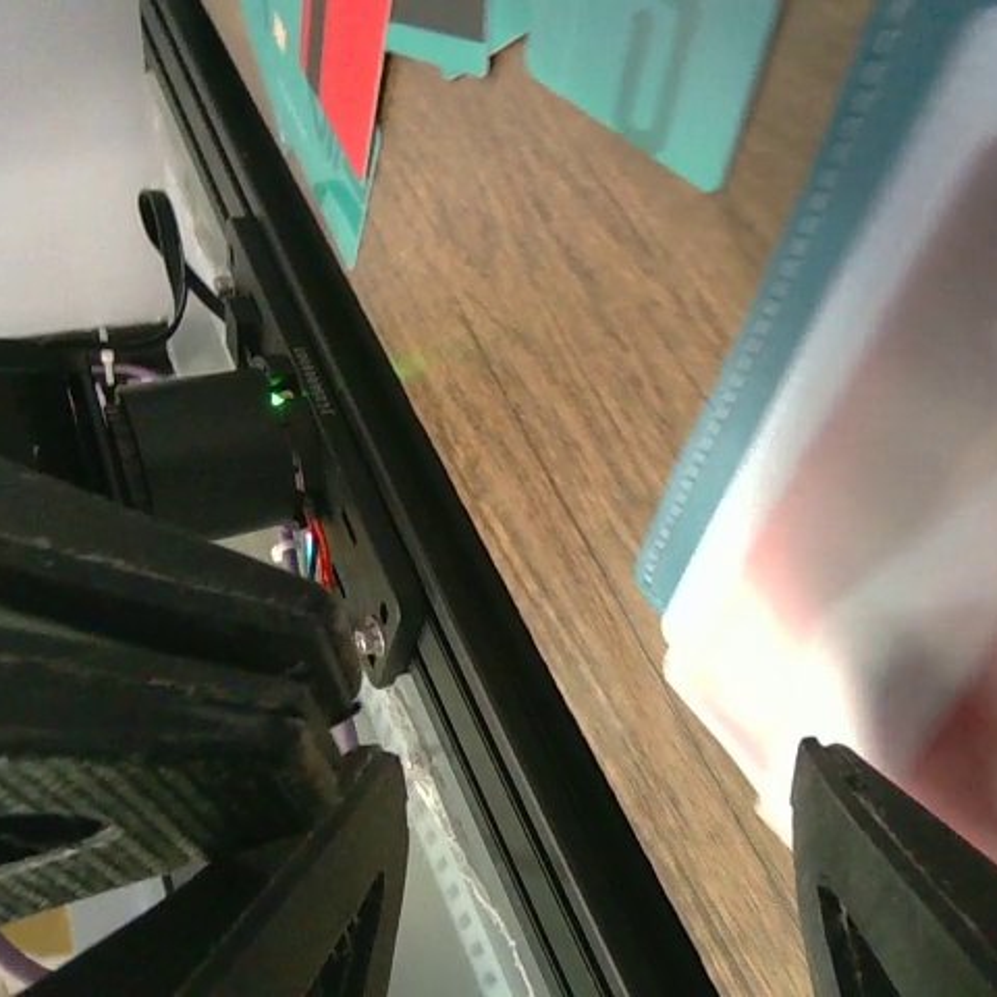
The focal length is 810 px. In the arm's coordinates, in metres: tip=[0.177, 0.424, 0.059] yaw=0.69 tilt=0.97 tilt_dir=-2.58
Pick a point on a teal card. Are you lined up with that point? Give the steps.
Teal card: at (661, 71)
Spot straight below the gripper: (798, 701)
Offset right in the picture ≈ -0.041 m
Offset up in the picture ≈ 0.084 m
Picture right, in the arm's axes = (cos(yaw), sin(yaw)) = (cos(0.69), sin(0.69)) = (0.771, 0.637)
Picture up, in the arm's axes = (-sin(yaw), cos(yaw)) = (-0.637, 0.771)
Move = offset right × picture right + offset up × picture up = -0.041 × (0.771, 0.637) + 0.084 × (-0.637, 0.771) = (-0.085, 0.039) m
Goal = tip + move = (0.177, 0.424) + (-0.085, 0.039) = (0.092, 0.463) m
Length of the move = √((-0.085)² + 0.039²) = 0.094 m
Lined up (within 0.02 m)? 0.094 ≥ 0.02, so no
